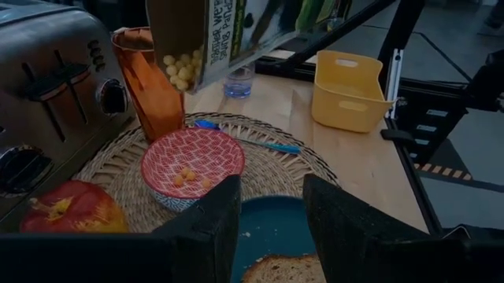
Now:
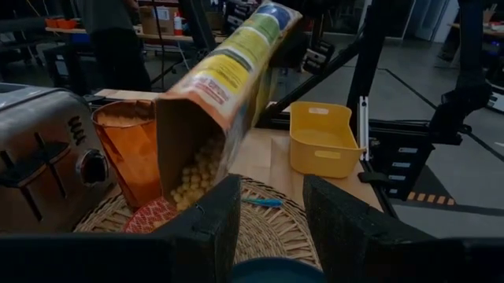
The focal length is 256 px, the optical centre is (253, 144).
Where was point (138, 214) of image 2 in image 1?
[156, 143]
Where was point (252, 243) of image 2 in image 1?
[267, 184]
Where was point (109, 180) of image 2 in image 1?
[128, 112]
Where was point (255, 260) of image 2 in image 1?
[269, 197]
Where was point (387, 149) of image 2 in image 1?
[414, 110]
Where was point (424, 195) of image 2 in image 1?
[440, 167]
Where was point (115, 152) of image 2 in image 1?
[134, 77]
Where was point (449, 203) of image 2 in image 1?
[465, 178]
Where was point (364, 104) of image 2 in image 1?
[398, 57]
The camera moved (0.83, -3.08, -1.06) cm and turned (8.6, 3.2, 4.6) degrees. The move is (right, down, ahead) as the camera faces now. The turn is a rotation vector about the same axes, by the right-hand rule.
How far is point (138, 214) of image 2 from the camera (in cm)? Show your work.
In image 1: (156, 143)
Lens distortion: small
Without the rotation = (156, 143) rotated by (-8.6, -3.2, -4.6) degrees = (140, 191)
Parallax in y = 191 - 214 = -23 px
Pixels from centre = 191 - 144 = 47 px
Depth = (focal length · move down - pixels from centre · move ahead) / parallax = (256 · (-3.08) - 47 · (-1.06)) / (-23) = (-788.48 - (-49.82)) / (-23) = -738.66 / (-23) = 32.1 cm
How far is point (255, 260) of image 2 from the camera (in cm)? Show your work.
In image 1: (269, 197)
Lens distortion: small
Without the rotation = (269, 197) rotated by (-8.6, -3.2, -4.6) degrees = (261, 237)
Parallax in y = 237 - 260 = -23 px
Pixels from centre = 237 - 144 = 93 px
Depth = (focal length · move down - pixels from centre · move ahead) / parallax = (256 · (-3.08) - 93 · (-1.06)) / (-23) = (-788.48 - (-98.58)) / (-23) = -689.9 / (-23) = 30.0 cm
